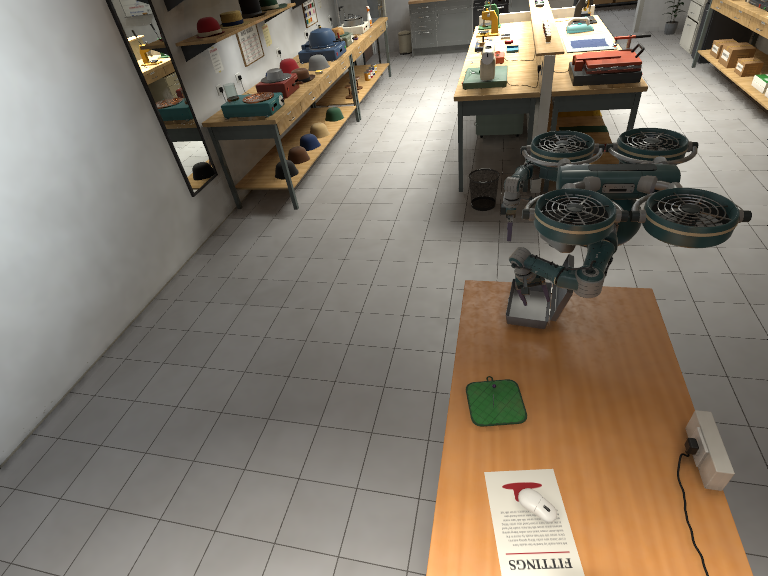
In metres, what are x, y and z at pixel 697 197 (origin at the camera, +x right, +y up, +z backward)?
(0.973, 0.281, -1.379)

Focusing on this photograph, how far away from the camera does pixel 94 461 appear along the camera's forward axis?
2.406 m

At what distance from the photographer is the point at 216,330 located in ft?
10.199

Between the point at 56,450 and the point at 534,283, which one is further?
the point at 56,450

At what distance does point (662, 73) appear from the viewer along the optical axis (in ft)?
19.958

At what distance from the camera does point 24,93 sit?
247.1cm

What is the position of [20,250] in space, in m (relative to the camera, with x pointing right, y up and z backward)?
(-2.039, 0.210, -2.492)

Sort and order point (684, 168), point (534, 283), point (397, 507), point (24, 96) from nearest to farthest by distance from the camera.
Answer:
point (534, 283) < point (397, 507) < point (24, 96) < point (684, 168)

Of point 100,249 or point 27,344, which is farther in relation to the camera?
point 100,249

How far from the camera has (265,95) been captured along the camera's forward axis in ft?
12.827

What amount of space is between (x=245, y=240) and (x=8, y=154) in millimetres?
1802

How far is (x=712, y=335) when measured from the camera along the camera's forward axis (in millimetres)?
2561

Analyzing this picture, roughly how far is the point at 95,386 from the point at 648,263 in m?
3.787

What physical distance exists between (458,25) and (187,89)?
19.614 feet

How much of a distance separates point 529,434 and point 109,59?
343.7cm

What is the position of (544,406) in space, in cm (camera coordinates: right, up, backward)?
(55.7, -41.1, -154.0)

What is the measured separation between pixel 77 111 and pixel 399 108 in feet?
14.223

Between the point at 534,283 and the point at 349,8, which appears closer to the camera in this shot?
the point at 534,283

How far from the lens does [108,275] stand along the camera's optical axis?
3.066 metres

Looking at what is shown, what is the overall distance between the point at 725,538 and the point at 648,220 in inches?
34.81

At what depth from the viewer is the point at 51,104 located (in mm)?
2621

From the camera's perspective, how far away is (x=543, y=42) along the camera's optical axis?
354.4 centimetres

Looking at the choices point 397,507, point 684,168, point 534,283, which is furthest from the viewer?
point 684,168
